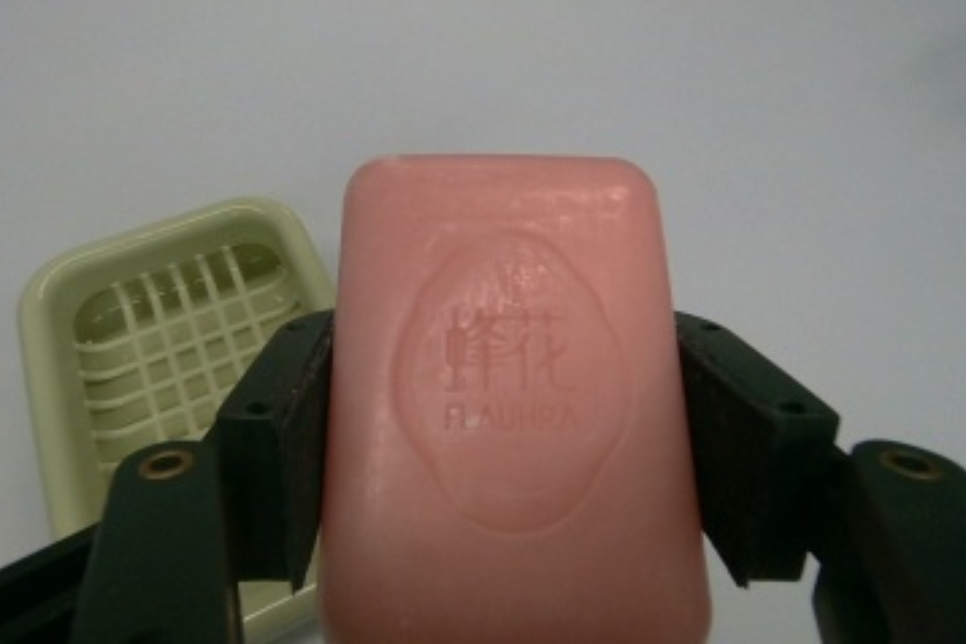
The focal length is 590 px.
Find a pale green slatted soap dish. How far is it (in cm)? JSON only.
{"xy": [177, 347], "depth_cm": 17.9}
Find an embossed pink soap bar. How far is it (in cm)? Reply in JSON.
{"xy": [515, 401], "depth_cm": 7.8}
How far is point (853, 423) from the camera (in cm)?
19.5
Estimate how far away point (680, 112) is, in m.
0.262
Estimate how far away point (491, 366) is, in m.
0.079
